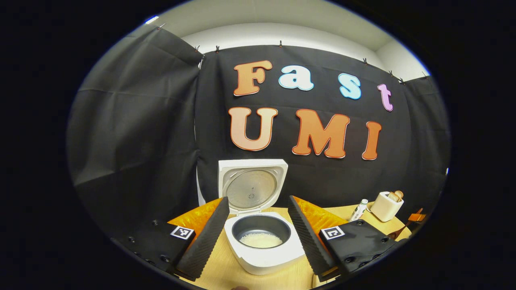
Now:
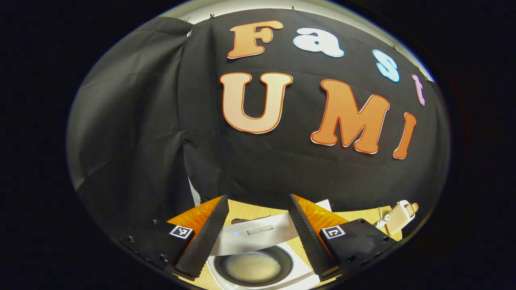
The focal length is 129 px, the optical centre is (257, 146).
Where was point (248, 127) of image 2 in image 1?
[248, 147]
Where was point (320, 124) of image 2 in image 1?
[297, 141]
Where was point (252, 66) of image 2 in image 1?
[251, 102]
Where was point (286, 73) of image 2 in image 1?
[274, 107]
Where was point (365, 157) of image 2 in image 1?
[336, 161]
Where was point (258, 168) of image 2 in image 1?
hidden
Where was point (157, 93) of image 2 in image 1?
[180, 117]
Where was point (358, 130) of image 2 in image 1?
[326, 142]
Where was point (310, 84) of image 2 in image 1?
[289, 114]
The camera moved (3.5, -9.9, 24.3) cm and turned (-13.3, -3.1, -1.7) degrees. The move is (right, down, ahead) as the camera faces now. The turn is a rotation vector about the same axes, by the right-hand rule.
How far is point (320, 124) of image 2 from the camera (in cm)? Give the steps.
In image 1: (297, 141)
Lens distortion: too large to triangulate
Depth by eye ≈ 46.2 cm
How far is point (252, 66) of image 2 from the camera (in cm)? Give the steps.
In image 1: (251, 102)
Lens distortion: too large to triangulate
Depth by eye ≈ 47.8 cm
